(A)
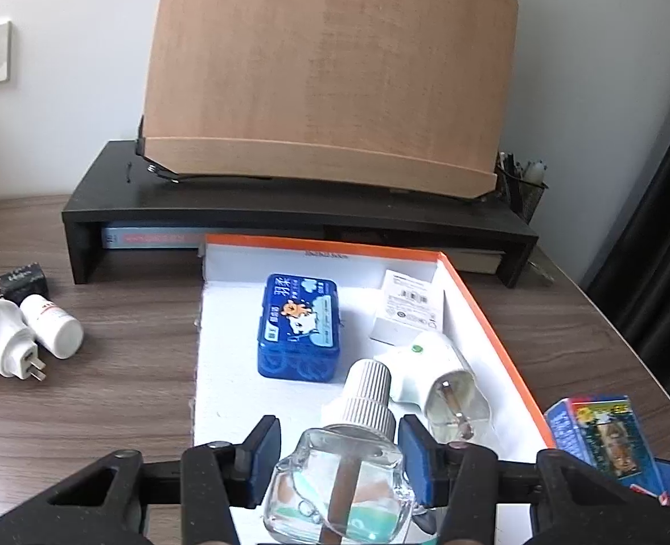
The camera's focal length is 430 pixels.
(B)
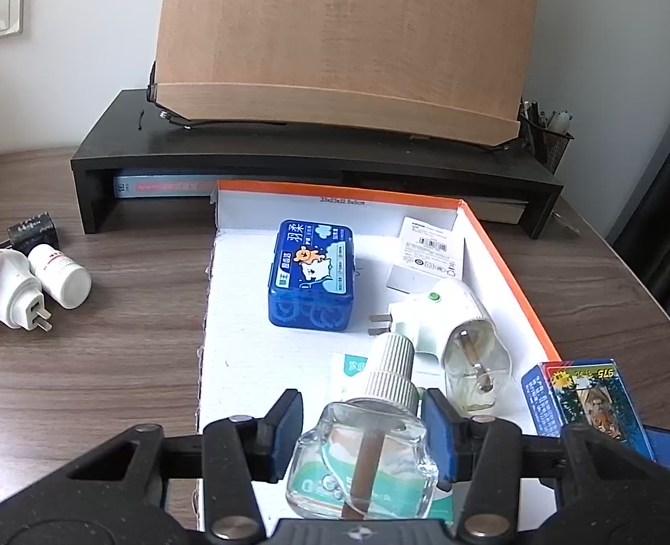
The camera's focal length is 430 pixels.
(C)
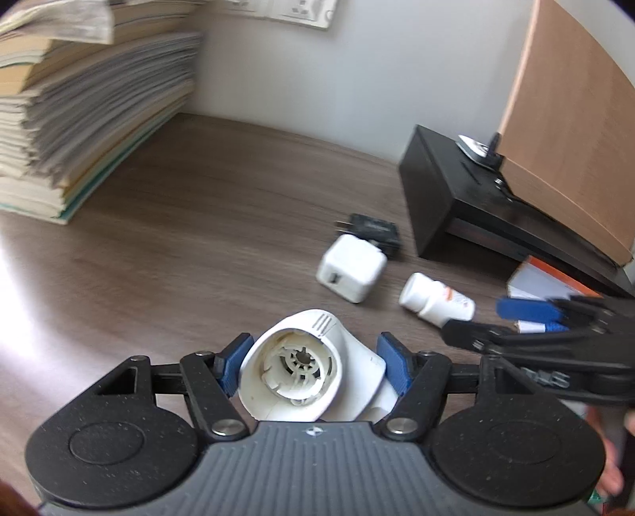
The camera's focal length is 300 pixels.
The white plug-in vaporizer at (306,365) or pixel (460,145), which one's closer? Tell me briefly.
It's the white plug-in vaporizer at (306,365).
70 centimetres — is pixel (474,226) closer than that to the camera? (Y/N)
Y
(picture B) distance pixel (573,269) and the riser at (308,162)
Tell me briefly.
roughly 31.7 centimetres
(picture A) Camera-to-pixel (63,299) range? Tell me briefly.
About 32.4 centimetres from the camera.
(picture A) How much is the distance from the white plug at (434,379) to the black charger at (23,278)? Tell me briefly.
About 35.0 centimetres apart.
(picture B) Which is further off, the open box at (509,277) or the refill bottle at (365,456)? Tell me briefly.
The open box is farther.
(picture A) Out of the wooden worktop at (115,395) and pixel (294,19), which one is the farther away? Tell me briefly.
Pixel (294,19) is the farther one.
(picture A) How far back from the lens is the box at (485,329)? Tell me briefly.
The box at (485,329) sits about 32.8 centimetres away.
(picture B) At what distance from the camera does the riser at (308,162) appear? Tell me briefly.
35.4 centimetres.
